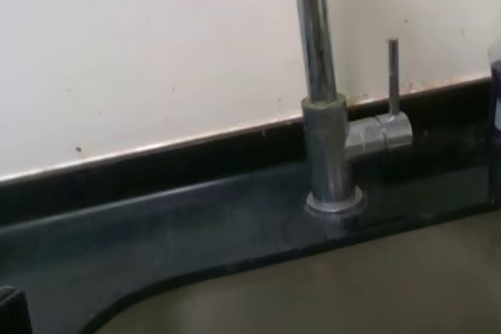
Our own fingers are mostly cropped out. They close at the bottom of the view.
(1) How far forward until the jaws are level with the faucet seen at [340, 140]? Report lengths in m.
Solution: Something like 0.309 m.
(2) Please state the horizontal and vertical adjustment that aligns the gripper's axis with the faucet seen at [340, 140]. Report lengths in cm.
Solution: It's 5.2 cm right and 11.5 cm down in the gripper's frame.
